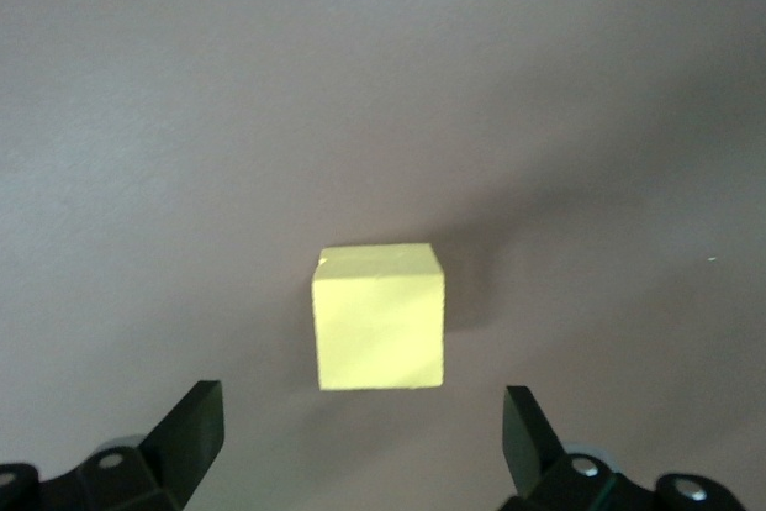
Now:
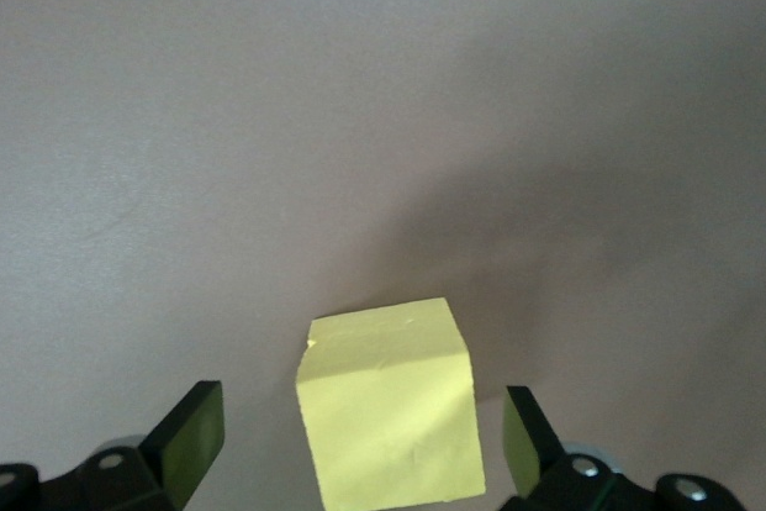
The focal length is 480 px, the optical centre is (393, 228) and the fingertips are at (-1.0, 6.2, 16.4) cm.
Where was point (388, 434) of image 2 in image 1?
[376, 329]
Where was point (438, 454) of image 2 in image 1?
[411, 350]
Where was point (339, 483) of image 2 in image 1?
[334, 364]
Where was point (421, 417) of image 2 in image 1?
[402, 319]
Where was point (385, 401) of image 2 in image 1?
[377, 303]
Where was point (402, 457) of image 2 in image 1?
[384, 349]
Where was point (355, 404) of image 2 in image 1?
[355, 302]
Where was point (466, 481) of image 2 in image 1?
[428, 375]
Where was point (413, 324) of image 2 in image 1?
[404, 256]
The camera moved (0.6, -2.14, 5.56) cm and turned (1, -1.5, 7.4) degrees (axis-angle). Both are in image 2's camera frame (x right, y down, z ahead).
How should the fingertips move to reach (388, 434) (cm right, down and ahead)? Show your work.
Match in image 1: (376, 329)
Lens distortion: small
Corrected for the turn = (376, 329) rotated by (-1, 1.5, -7.4) degrees = (402, 338)
Shift in y = 338 - 434 = -96 px
Pixels from centre = 338 - 228 = 110 px
Depth = (focal length × move down - pixels from centre × move ahead) / shift = (480 × (-2.14) - 110 × 5.56) / (-96) = (-1027.2 - 611.6) / (-96) = -1638.8 / (-96) = 17.1 cm
Right of the camera = (x - centre x) × depth / focal length = (388 - 393) × 17.1 / 480 = -0.2 cm
Down from the camera = (y - centre y) × depth / focal length = (434 - 228) × 17.1 / 480 = 7.3 cm
From the fingertips = (right, down, depth) - fingertips = (-0.2, 7.3, 17.1) - (-1.0, 6.2, 16.4) = (0.8, 1.1, 0.7) cm
Is that point where the fingertips would close? maybe
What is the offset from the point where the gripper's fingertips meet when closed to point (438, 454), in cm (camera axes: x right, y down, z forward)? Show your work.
Match in image 1: (411, 350)
Lens distortion: small
Corrected for the turn = (411, 350) rotated by (-1, 1.5, -7.4) degrees = (440, 355)
Shift in y = 355 - 454 = -99 px
Pixels from centre = 355 - 228 = 127 px
Depth = (focal length × move down - pixels from centre × move ahead) / shift = (480 × (-2.14) - 127 × 5.56) / (-99) = (-1027.2 - 706.12) / (-99) = -1733.32 / (-99) = 17.5 cm
Right of the camera = (x - centre x) × depth / focal length = (438 - 393) × 17.5 / 480 = 1.6 cm
Down from the camera = (y - centre y) × depth / focal length = (454 - 228) × 17.5 / 480 = 8.2 cm
From the fingertips = (right, down, depth) - fingertips = (1.6, 8.2, 17.5) - (-1.0, 6.2, 16.4) = (2.6, 2.0, 1.1) cm
Is that point where the fingertips would close? no
